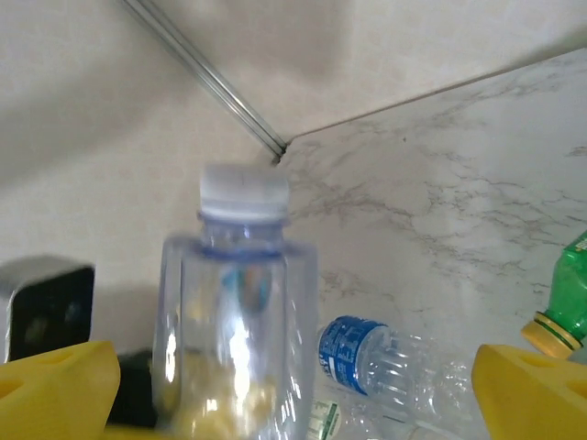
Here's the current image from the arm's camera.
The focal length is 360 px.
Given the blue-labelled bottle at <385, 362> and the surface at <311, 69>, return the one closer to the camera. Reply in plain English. In the depth comparison of the blue-labelled bottle at <385, 362> and the surface at <311, 69>, the closer one is the blue-labelled bottle at <385, 362>.
